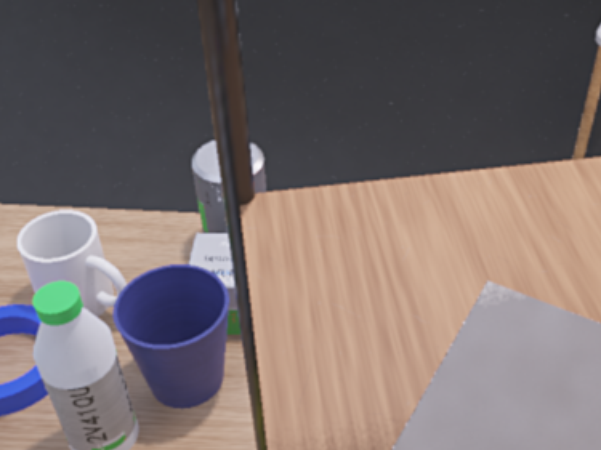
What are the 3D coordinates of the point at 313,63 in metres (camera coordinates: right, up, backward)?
(0.044, 0.520, -2.643)

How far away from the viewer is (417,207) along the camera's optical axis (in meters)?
0.429

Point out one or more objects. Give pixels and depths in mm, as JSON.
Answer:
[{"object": "mug", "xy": [76, 268], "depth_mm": 764}]

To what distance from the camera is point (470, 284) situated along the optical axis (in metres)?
0.388

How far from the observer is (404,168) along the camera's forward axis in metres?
2.239

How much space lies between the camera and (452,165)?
2242 mm

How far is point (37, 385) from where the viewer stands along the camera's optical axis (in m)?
0.735

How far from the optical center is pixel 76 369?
0.616m

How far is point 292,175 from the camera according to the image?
7.331ft

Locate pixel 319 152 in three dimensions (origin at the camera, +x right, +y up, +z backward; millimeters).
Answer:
(57, 202, -2302)

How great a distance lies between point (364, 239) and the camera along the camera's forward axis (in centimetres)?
41.3
